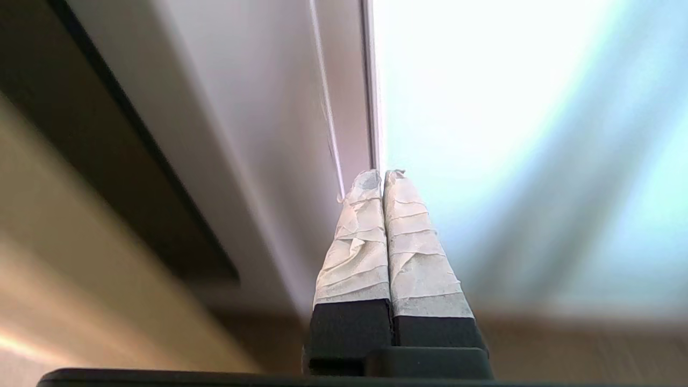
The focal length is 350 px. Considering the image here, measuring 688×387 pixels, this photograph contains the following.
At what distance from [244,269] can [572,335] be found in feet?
2.665

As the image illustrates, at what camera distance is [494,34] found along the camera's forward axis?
387 mm

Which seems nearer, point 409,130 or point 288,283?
point 409,130

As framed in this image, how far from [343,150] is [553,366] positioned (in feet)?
2.462

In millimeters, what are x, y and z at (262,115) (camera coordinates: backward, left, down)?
(-473, 110, -113)

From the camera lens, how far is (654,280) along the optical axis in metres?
0.706

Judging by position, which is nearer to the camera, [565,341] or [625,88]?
[625,88]

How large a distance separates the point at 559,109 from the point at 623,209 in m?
0.250

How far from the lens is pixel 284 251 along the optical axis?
2.329ft

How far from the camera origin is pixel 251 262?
755 millimetres

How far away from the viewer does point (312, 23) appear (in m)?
0.381

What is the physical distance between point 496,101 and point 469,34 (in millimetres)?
99

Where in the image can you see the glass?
(511,107)

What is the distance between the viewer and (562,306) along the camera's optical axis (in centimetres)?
85.3

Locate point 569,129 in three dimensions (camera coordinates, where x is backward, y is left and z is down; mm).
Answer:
(-467, -301, -94)

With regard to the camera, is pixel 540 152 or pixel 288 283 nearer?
pixel 540 152

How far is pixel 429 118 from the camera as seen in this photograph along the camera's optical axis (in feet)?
1.557

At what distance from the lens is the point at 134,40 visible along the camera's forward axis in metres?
0.423
